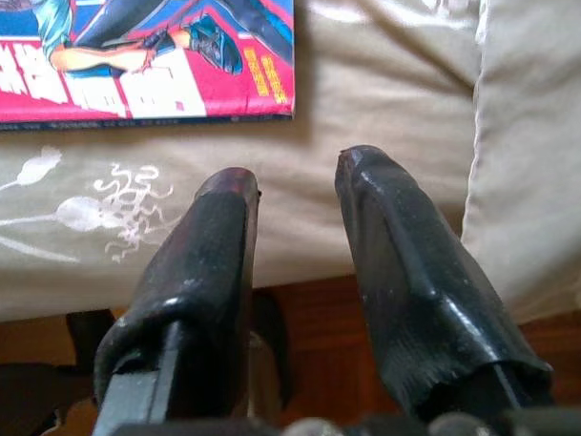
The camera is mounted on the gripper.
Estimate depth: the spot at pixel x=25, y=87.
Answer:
23.5 cm.
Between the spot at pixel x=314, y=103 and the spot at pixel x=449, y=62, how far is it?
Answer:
8.2 cm.
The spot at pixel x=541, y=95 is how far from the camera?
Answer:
18.4 cm.
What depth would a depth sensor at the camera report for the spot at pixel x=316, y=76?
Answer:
22.8 cm.
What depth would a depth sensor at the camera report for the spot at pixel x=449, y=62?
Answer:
21.8 cm.
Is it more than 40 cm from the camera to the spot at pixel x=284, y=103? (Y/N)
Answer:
N.
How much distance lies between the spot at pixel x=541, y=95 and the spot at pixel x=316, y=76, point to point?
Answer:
11.9 cm.
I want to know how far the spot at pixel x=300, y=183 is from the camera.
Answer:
23.4 cm.
